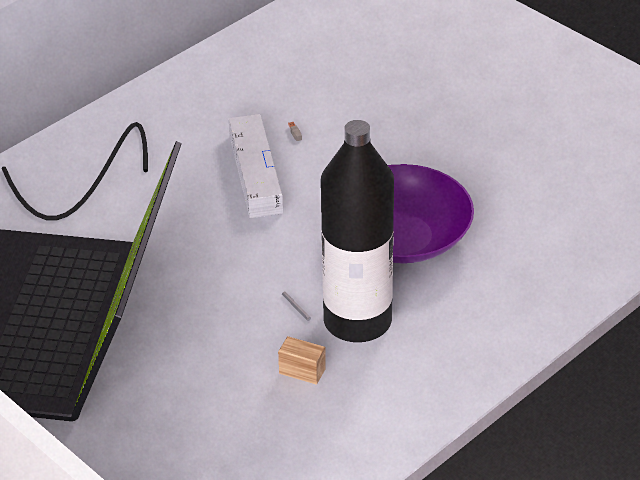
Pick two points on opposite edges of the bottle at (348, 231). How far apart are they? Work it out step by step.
Actual size ≈ 8.5 cm
Endpoints: (322, 231), (392, 231)
Size in the image = 392 - 322 = 70 px
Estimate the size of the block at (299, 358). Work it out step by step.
Actual size ≈ 6.0 cm
Endpoints: (278, 353), (325, 366)
Size in the image = sqrt((325 - 278)^2 + (366 - 353)^2) = 49 px
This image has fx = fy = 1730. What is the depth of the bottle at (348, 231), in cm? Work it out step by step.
Depth = focal length * actual size / size in the image = 1730 * 8.5 / 70 = 210.1 cm
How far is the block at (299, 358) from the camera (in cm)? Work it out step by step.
Depth = focal length * actual size / size in the image = 1730 * 6.0 / 49 = 211.8 cm
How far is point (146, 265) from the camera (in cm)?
230.6
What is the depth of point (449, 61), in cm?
263.4
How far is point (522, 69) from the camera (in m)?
2.616
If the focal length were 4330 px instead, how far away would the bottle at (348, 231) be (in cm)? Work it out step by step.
Depth = focal length * actual size / size in the image = 4330 * 8.5 / 70 = 525.8 cm
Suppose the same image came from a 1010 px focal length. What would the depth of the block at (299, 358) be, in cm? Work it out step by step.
Depth = focal length * actual size / size in the image = 1010 * 6.0 / 49 = 123.7 cm
